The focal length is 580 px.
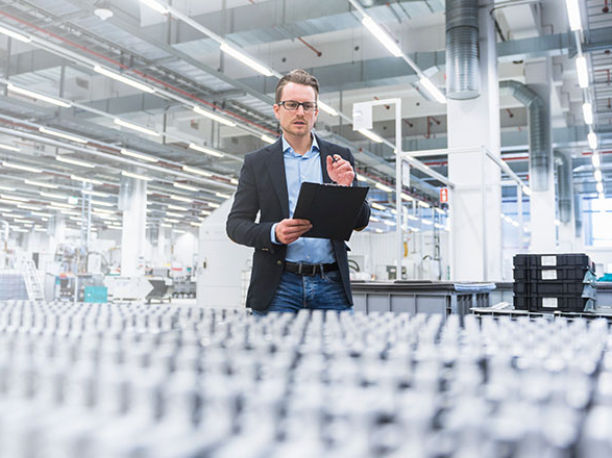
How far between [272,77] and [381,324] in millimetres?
10419

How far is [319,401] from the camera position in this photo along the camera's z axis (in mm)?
383

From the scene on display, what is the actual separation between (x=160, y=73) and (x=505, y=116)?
9.17 metres

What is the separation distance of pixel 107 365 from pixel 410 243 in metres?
21.4

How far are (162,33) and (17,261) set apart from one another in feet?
24.6

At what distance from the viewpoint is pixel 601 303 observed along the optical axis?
7.24 meters

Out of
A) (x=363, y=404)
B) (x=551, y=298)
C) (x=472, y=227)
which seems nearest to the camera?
(x=363, y=404)

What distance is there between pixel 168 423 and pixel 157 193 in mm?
21651

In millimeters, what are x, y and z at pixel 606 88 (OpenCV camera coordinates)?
(5926, -2769, 11618)

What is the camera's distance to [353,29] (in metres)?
10.6

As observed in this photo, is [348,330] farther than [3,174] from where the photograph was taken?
No

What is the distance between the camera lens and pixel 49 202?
2208 cm

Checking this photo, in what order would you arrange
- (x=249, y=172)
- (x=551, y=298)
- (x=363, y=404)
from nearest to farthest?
(x=363, y=404) → (x=249, y=172) → (x=551, y=298)

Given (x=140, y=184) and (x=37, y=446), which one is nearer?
(x=37, y=446)

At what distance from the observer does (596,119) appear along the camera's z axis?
13619 millimetres

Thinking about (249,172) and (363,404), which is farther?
(249,172)

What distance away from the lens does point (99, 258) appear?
50.9 feet

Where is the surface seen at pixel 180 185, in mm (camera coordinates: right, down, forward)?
(-4022, -1391, 18624)

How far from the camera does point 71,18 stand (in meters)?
8.00

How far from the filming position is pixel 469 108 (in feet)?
25.1

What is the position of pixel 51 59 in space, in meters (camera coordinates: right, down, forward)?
(-4.34, -2.89, 9.84)

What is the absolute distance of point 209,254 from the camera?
381 inches

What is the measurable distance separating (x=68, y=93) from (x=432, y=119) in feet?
28.6
